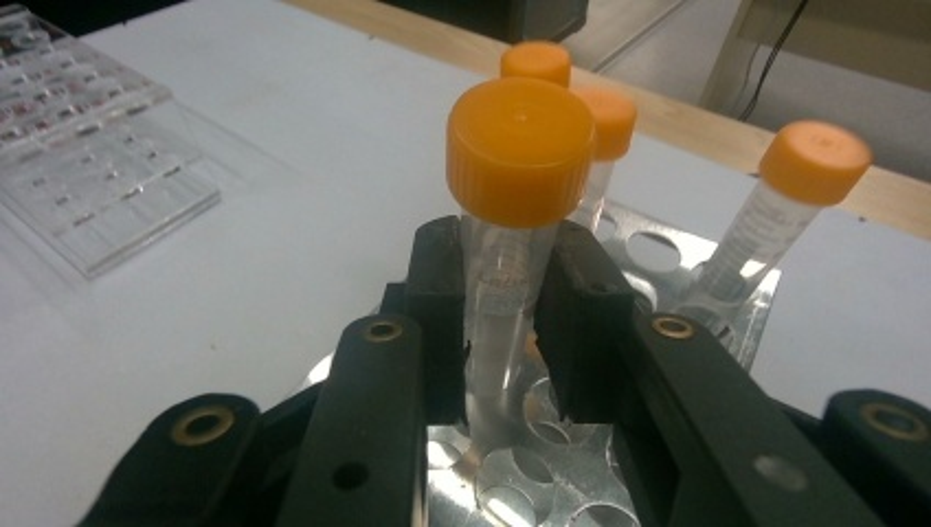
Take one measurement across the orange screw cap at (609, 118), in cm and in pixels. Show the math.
Physical span ~ 1.9 cm
Edge pixels: (599, 89), (623, 155)
Span in pixels = sqrt((623 - 599)**2 + (155 - 89)**2) = 70 px
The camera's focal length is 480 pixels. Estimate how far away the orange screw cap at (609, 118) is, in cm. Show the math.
Depth = focal length * physical span / span in pixels = 480 * 1.9 / 70 = 13.0 cm
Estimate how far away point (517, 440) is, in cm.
11.8
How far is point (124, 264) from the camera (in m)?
0.252
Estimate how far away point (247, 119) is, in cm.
34.4
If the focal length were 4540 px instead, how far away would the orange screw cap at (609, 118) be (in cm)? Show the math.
Depth = focal length * physical span / span in pixels = 4540 * 1.9 / 70 = 123.2 cm
